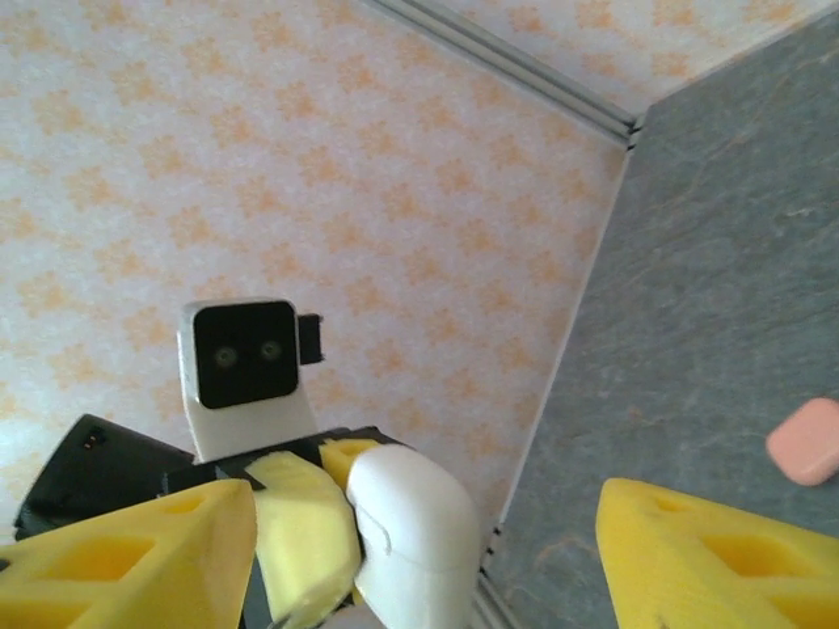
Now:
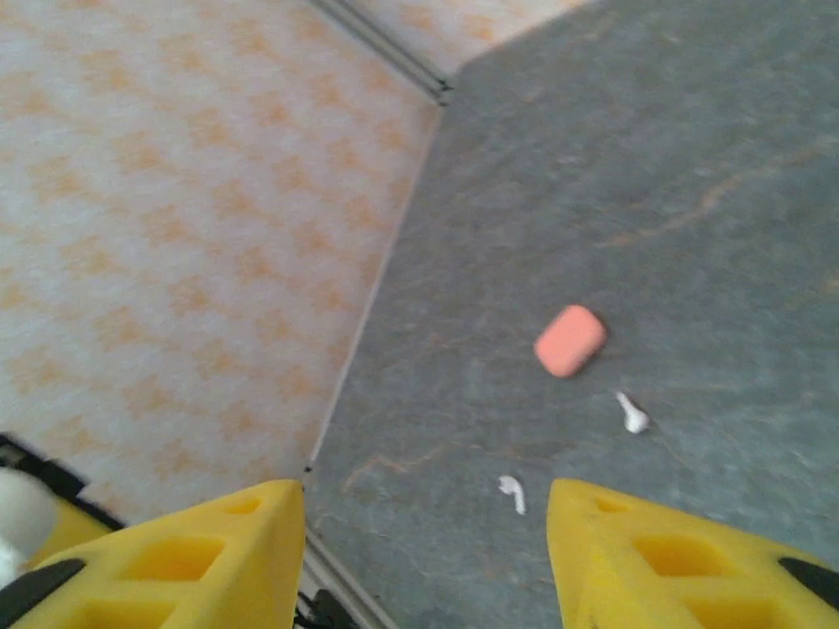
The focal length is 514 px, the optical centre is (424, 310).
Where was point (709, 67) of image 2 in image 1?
out of view
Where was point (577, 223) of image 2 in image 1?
[816, 291]
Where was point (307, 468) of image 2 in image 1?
[496, 530]
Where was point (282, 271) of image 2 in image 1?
[469, 331]
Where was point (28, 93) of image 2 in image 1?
[261, 193]
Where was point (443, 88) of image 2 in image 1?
[631, 130]
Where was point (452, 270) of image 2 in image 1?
[652, 336]
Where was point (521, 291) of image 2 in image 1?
[741, 369]
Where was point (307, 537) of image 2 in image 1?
[498, 608]
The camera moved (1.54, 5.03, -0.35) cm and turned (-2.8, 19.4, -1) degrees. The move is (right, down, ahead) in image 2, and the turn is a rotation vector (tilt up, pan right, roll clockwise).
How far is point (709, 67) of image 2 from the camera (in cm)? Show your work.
In image 1: out of view, so can't triangulate
Estimated depth: about 43.5 cm
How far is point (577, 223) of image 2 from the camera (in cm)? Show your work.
In image 1: (816, 291)
Lens distortion: small
Without the rotation = (816, 291) rotated by (2.8, -19.4, 1) degrees = (591, 275)
Disparity in y = 275 - 223 = 52 px
Pixels from centre = 275 - 310 = -35 px
Depth = (focal length * move down - pixels from centre * move ahead) / disparity = (514 * 5.03 - (-35) * (-0.35)) / 52 = (2585.42 - 12.25) / 52 = 2573.17 / 52 = 49.5 cm
